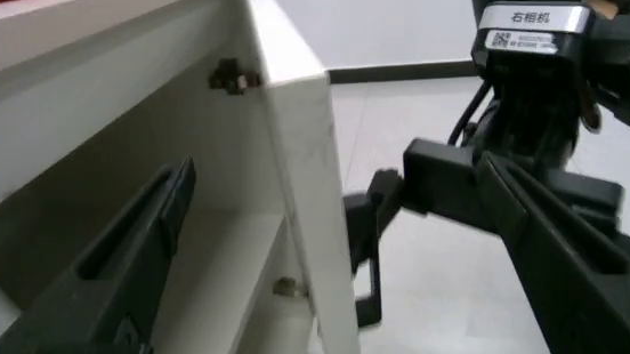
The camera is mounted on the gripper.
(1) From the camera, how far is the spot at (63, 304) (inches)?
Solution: 2.8 in
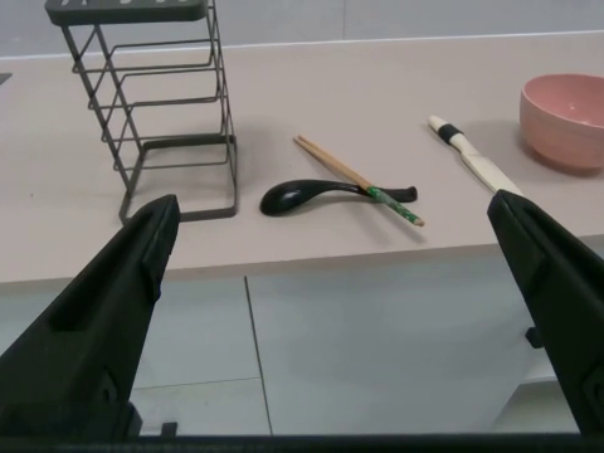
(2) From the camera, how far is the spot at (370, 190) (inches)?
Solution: 15.9 in
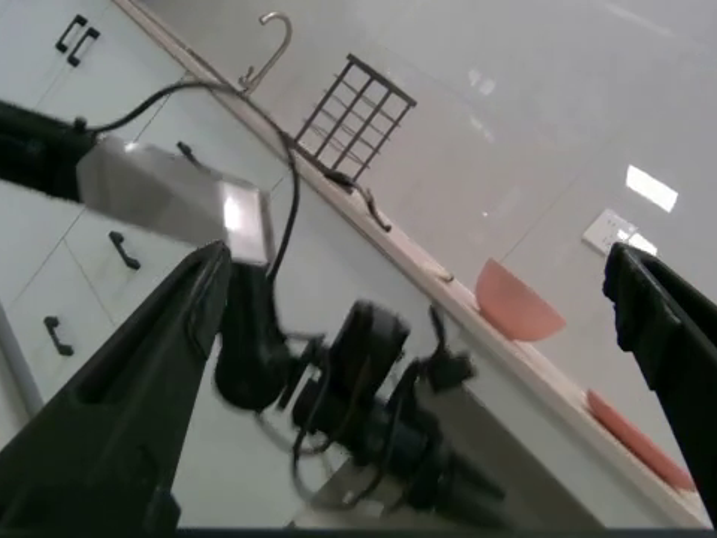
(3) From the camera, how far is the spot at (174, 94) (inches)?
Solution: 40.9 in
